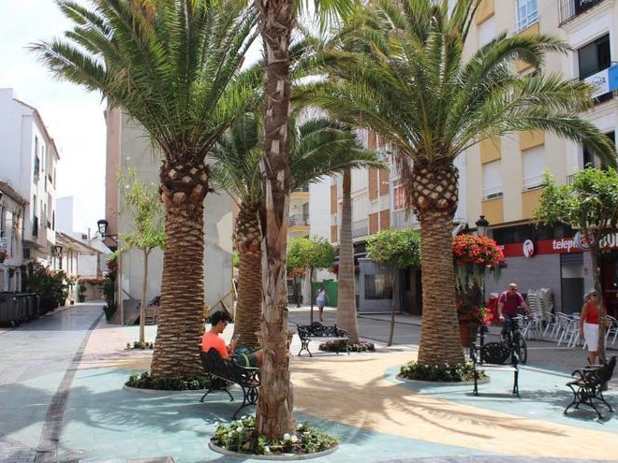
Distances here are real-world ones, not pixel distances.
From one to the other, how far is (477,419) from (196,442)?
3600 mm

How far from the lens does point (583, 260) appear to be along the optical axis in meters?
21.7

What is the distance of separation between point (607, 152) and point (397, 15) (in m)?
4.56

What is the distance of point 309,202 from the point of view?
185ft

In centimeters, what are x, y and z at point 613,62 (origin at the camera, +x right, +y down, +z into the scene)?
(930, -518, 1978)

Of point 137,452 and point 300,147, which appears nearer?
point 137,452

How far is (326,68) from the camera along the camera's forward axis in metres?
11.5

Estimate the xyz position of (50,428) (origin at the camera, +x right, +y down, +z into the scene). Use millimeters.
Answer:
(-3047, 2326, 7257)

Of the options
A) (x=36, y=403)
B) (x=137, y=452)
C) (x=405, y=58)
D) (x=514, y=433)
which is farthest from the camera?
(x=405, y=58)

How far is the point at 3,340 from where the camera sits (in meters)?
18.5

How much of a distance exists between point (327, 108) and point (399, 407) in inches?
226

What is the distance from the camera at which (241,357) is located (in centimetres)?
852

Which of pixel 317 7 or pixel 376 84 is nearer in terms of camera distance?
pixel 317 7

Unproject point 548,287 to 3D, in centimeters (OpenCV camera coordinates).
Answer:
(865, 204, 2331)

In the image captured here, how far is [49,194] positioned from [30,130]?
9.97 m

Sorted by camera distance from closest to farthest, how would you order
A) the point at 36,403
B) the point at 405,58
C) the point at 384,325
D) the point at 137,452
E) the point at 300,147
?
the point at 137,452
the point at 36,403
the point at 405,58
the point at 300,147
the point at 384,325

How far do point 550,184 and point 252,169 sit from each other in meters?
5.87

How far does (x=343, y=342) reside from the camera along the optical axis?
626 inches

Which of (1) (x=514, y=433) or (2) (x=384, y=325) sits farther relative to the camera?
(2) (x=384, y=325)

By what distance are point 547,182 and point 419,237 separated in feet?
37.9

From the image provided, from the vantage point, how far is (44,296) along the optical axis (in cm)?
3163

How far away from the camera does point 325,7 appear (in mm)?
7427

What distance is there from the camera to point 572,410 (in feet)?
28.5
